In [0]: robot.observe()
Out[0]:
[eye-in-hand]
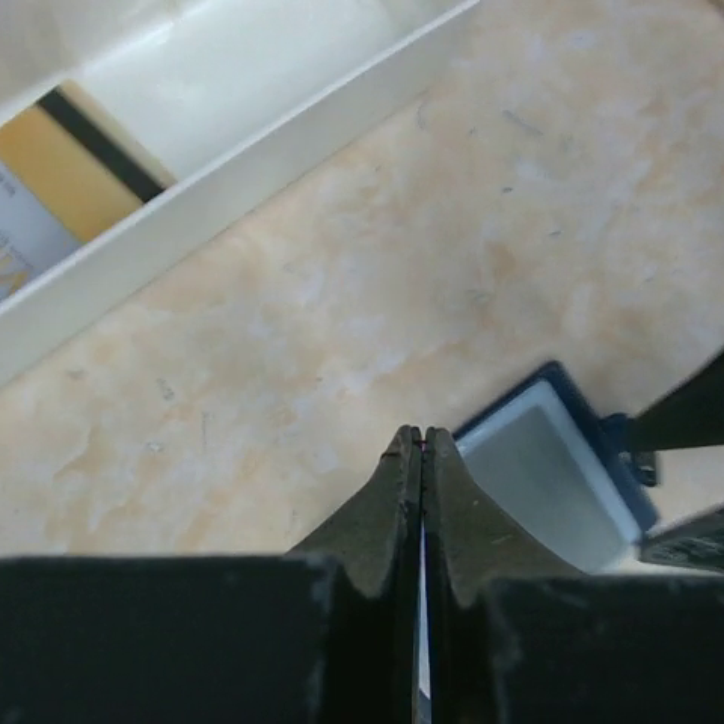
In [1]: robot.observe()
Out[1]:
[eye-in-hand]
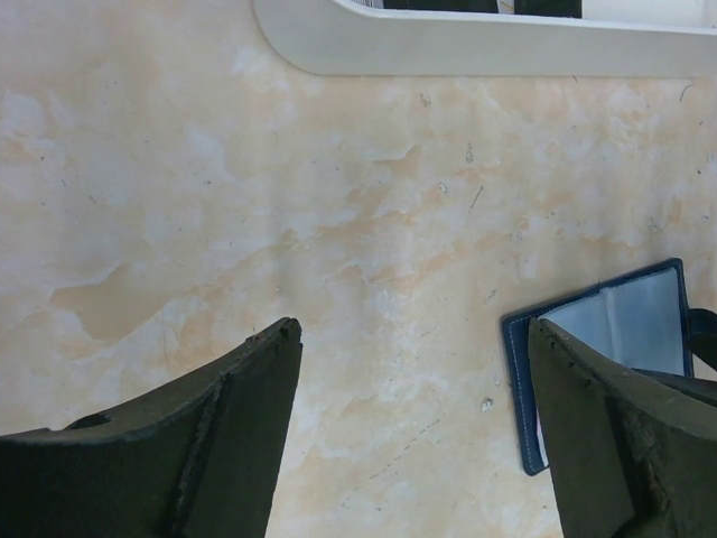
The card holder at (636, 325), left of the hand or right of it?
right
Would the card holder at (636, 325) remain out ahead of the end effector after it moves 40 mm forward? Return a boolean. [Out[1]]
true
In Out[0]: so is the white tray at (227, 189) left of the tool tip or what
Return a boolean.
true
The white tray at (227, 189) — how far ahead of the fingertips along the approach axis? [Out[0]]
132 mm
